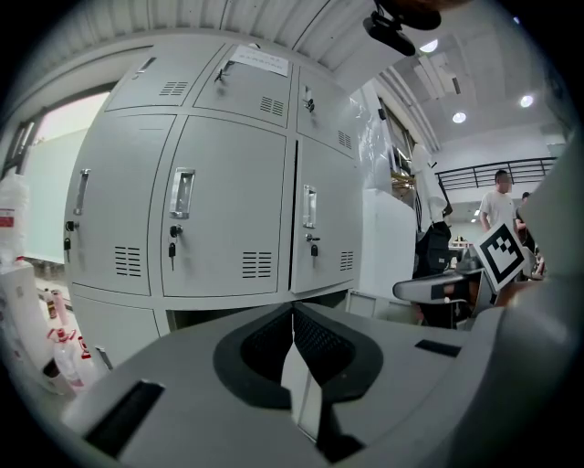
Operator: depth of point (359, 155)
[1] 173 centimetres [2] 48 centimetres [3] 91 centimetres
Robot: 2
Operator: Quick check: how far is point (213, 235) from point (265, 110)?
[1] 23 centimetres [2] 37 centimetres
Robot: 2
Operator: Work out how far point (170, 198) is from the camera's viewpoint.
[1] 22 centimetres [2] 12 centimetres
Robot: 1
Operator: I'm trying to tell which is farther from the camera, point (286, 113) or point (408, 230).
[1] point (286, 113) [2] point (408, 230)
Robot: 2
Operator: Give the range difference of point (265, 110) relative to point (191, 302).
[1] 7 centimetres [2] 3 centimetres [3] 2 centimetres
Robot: 1
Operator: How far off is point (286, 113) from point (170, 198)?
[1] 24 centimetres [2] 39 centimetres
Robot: 2
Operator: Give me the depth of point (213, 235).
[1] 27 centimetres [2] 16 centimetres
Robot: 1
